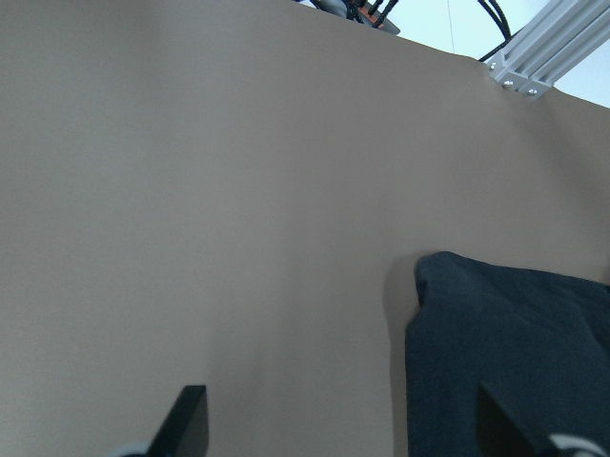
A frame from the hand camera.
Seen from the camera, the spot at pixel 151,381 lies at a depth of 268 millimeters.
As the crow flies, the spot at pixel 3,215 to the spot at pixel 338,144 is 251 millimeters.
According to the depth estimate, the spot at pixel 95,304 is 273 millimeters from the camera.
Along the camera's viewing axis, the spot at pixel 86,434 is 247 millimeters out.
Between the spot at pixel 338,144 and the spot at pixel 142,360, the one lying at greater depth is the spot at pixel 338,144.
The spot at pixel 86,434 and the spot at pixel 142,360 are 48 millimeters apart.
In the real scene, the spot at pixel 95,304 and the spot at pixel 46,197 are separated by 78 millimeters, point to point.
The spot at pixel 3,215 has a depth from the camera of 273 millimeters.
